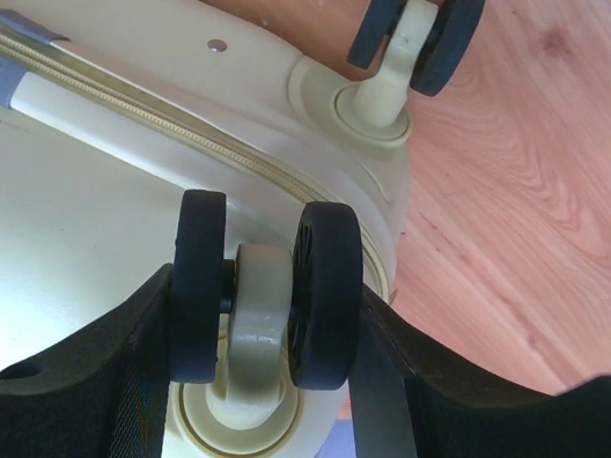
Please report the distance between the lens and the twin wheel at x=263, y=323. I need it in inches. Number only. 4.9
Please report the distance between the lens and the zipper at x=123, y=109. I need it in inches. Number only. 7.8
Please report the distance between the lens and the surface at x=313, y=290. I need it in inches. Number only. 4.7
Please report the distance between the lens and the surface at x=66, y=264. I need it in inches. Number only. 6.8
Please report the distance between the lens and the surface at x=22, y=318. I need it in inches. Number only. 6.6
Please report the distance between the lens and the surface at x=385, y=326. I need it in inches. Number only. 4.1
